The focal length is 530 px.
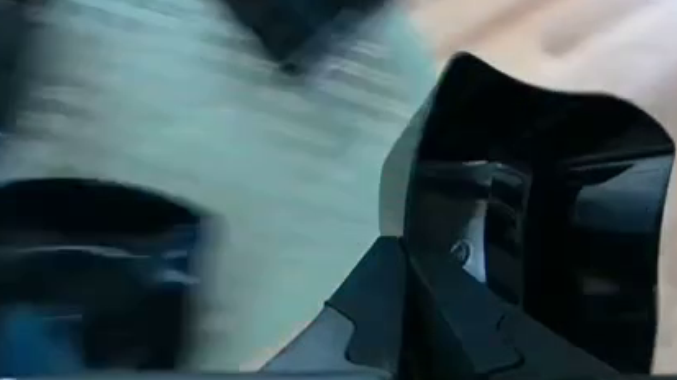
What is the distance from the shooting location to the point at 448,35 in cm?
41.3

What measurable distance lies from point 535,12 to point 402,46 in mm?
261

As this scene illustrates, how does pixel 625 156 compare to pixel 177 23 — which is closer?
pixel 625 156

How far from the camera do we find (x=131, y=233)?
18.1 centimetres

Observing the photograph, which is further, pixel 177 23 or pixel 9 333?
pixel 177 23

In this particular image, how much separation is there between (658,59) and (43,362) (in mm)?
507

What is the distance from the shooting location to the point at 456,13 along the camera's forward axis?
1.372 feet

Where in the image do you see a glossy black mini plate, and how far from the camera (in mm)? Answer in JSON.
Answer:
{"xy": [554, 226], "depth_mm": 154}

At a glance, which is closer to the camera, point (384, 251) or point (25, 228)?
point (384, 251)

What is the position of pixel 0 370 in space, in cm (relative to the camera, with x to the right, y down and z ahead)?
(-10.0, 5.3, 16.2)

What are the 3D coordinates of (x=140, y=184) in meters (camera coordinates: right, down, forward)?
(-0.072, -0.002, 0.197)

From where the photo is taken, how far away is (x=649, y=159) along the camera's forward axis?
143 mm

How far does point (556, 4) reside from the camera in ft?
1.454

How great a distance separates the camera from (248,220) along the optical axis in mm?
204

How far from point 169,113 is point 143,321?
0.077m

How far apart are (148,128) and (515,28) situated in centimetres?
33.4

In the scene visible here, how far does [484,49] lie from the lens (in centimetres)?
41.8

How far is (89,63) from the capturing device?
0.202m
